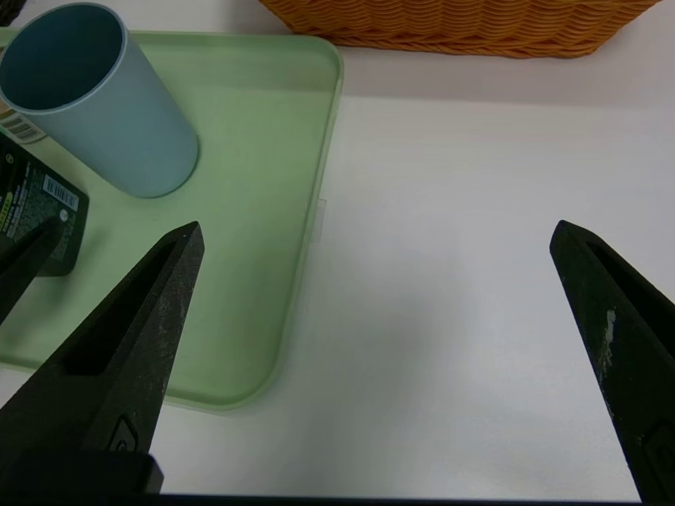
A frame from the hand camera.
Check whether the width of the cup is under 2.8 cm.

no

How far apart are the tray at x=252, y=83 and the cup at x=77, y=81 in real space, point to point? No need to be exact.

12 cm

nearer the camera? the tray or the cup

the cup

